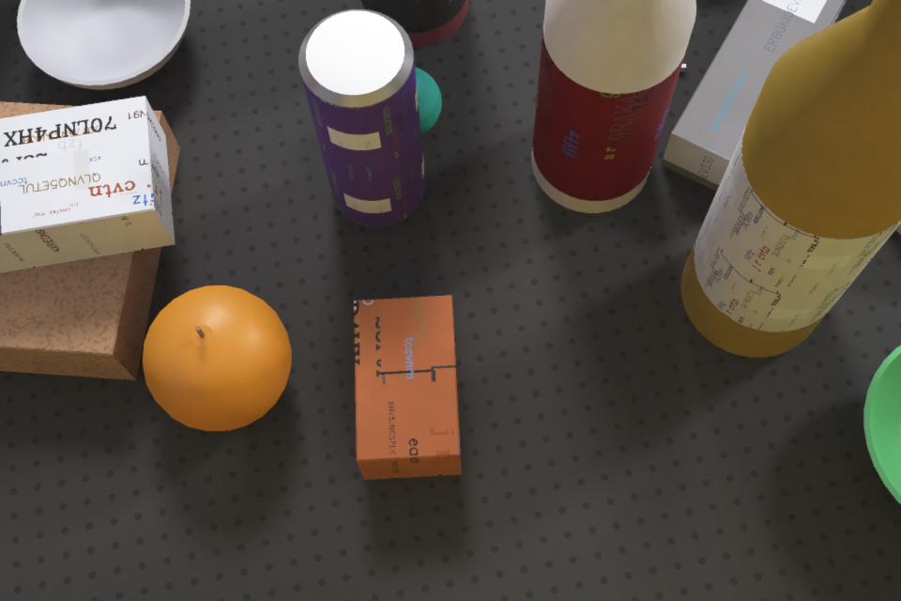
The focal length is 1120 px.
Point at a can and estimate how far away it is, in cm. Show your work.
Position in the image: (365, 114)
Opposite edges: (315, 131), (418, 105)
Apparent span = √((418 - 315)² + (131 - 105)²) = 106 px
Actual span ≈ 5.1 cm
Distance from the camera = focal length · actual span / apparent span = 1120 · 5.1 / 106 = 53.9 cm
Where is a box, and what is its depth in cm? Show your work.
Position in the image: (405, 388)
Opposite edges: (400, 297), (409, 476)
Apparent span = √((409 - 400)² + (476 - 297)²) = 179 px
Actual span ≈ 8.9 cm
Distance from the camera = focal length · actual span / apparent span = 1120 · 8.9 / 179 = 55.7 cm
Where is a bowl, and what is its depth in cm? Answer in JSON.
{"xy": [101, 38], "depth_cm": 67.0}
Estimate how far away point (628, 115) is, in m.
0.53
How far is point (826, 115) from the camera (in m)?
0.40
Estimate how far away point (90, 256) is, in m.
0.57
